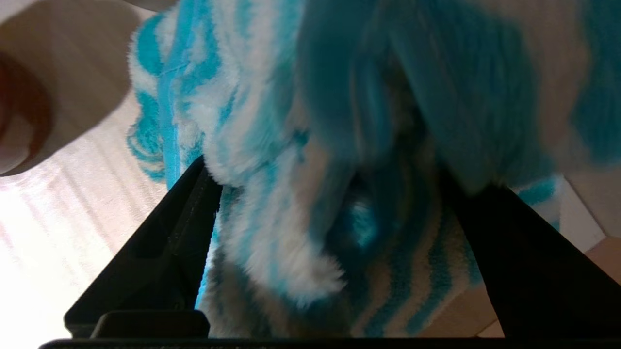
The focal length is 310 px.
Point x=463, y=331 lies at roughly 0.177 meters from the camera.
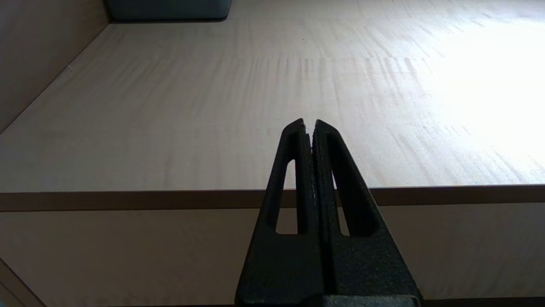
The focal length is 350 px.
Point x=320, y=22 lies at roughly 0.413 meters from the camera.
